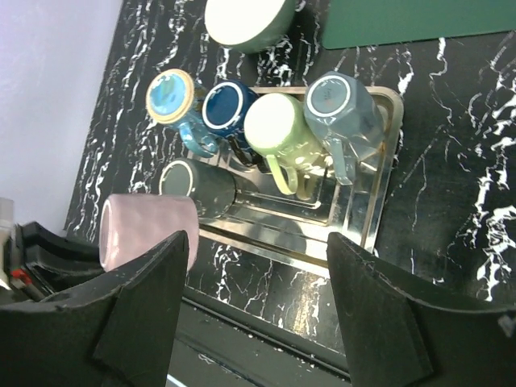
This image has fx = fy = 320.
Taking the metal tray at pixel column 284, row 229 as the fixed target, in which direction, right or left, must the dark grey mug at pixel column 197, row 181 travel within the frame?
=> right
Is the dark blue mug at pixel column 228, row 101 positioned to the right of the end effector? (Y/N)
=> N
Up or down: where is the dark blue mug at pixel column 228, row 101 in the image relative to the dark grey mug at pixel column 197, row 181?
=> up
To place the metal tray at pixel column 284, row 229 at the dark blue mug at pixel column 228, row 101, would a person move it down or up in the picture?
=> up
